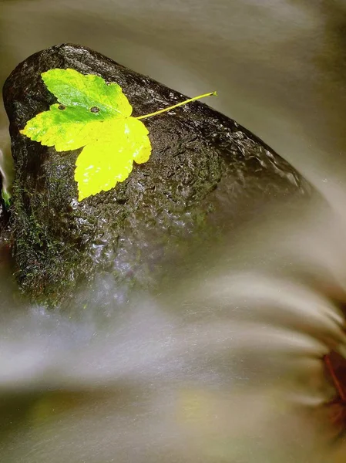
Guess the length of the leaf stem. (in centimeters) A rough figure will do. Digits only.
6
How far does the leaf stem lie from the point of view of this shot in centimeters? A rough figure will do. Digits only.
47
